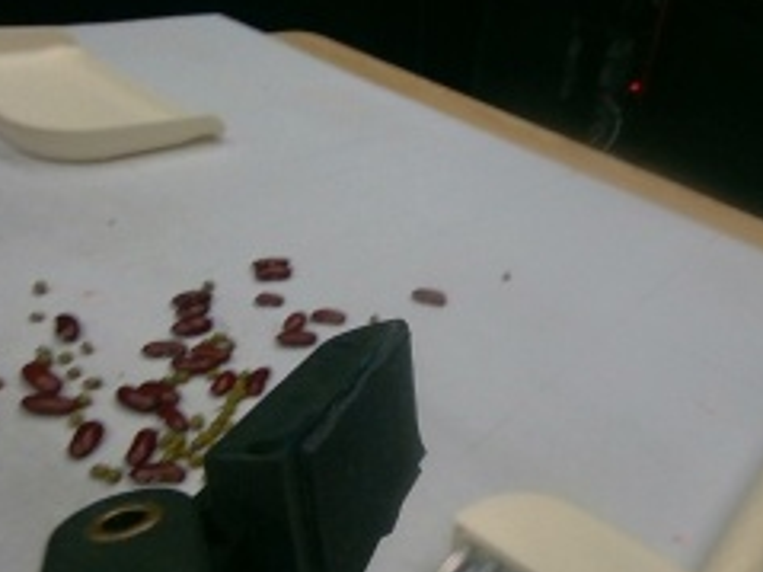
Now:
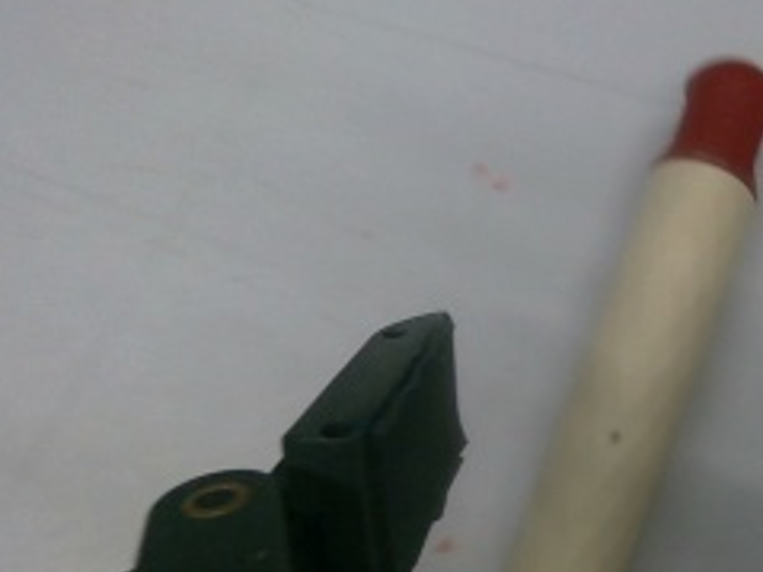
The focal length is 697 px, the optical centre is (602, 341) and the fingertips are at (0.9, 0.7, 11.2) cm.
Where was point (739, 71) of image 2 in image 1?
out of view
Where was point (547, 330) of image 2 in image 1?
[731, 468]
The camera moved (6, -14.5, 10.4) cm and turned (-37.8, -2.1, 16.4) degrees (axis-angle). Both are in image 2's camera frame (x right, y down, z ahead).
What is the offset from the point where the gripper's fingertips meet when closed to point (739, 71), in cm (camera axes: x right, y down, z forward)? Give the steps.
Match in image 1: out of view, so can't triangulate
Depth by eye ~ 15.1 cm
Right of the camera = (x - centre x) * depth / focal length = (739 - 602) * 15.1 / 697 = 3.0 cm
Down from the camera = (y - centre y) * depth / focal length = (71 - 341) * 15.1 / 697 = -5.8 cm
From the fingertips = (right, down, depth) - fingertips = (3.0, -5.8, 15.1) - (0.9, 0.7, 11.2) = (2.1, -6.5, 3.9) cm
Between the fingers? no
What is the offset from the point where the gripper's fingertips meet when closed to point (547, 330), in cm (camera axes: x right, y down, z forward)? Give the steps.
Match in image 1: (731, 468)
Lens distortion: small
With the camera's turn undone = (731, 468) rotated by (37.8, 2.1, -16.4) degrees = (738, -71)
Parallax in y = -71 - 330 = -401 px
Pixels from centre = -71 - 341 = -412 px
Depth = (focal length * move down - pixels from centre * move ahead) / parallax = (697 * (-14.5) - (-412) * 10.4) / (-401) = (-10106.5 - (-4284.8)) / (-401) = -5821.7 / (-401) = 14.5 cm
Right of the camera = (x - centre x) * depth / focal length = (547 - 602) * 14.5 / 697 = -1.1 cm
Down from the camera = (y - centre y) * depth / focal length = (330 - 341) * 14.5 / 697 = -0.2 cm
From the fingertips = (right, down, depth) - fingertips = (-1.1, -0.2, 14.5) - (0.9, 0.7, 11.2) = (-2.0, -0.9, 3.3) cm
Between the fingers? no
